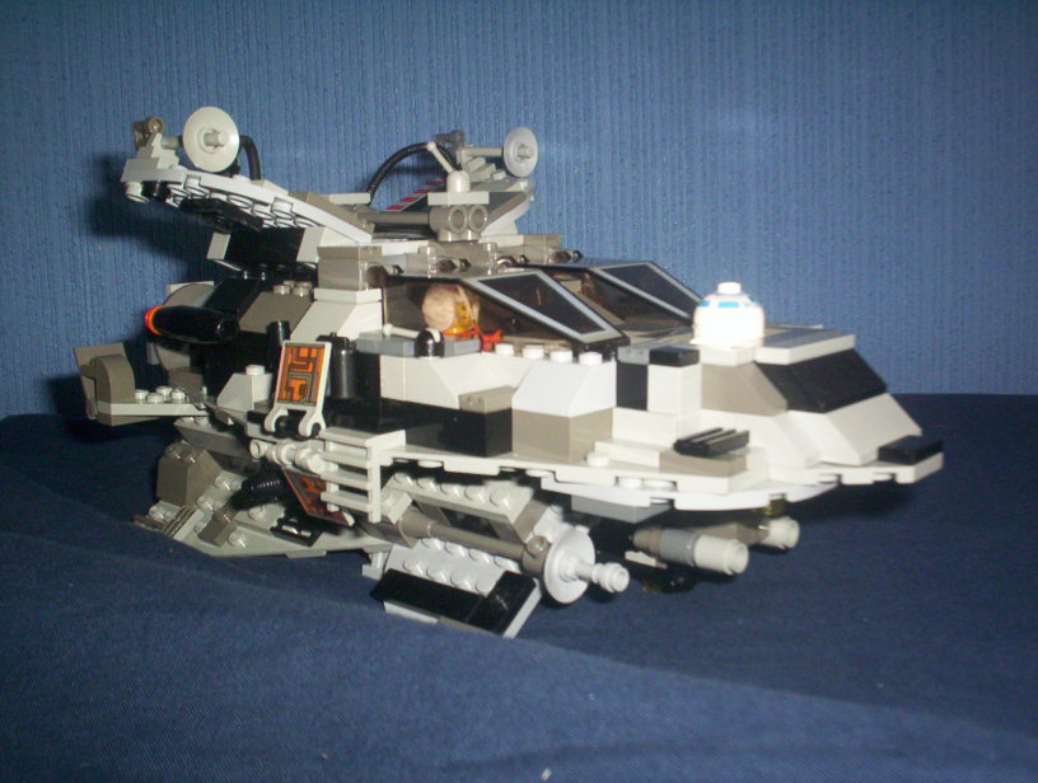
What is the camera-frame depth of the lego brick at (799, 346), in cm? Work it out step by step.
Edges: (754, 357), (854, 335)
Real size across the line of sight ≈ 2.2 cm
Size in pixels = √((854 - 754)² + (357 - 335)²) = 102 px
Focal length ≈ 1140 px
Depth = focal length × real size / size in pixels = 1140 × 2.2 / 102 = 24.6 cm
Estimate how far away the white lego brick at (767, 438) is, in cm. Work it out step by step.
Edges: (695, 432), (829, 432)
Real size across the line of sight ≈ 2.8 cm
Size in pixels = 829 - 695 = 134 px
Depth = focal length × real size / size in pixels = 1140 × 2.8 / 134 = 23.8 cm
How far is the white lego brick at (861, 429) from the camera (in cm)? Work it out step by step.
Edges: (786, 414), (919, 432)
Real size across the line of sight ≈ 2.9 cm
Size in pixels = √((919 - 786)² + (432 - 414)²) = 134 px
Depth = focal length × real size / size in pixels = 1140 × 2.9 / 134 = 24.7 cm
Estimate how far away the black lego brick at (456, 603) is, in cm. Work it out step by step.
Edges: (379, 580), (535, 610)
Real size across the line of sight ≈ 3.8 cm
Size in pixels = √((535 - 379)² + (610 - 580)²) = 159 px
Depth = focal length × real size / size in pixels = 1140 × 3.8 / 159 = 27.2 cm
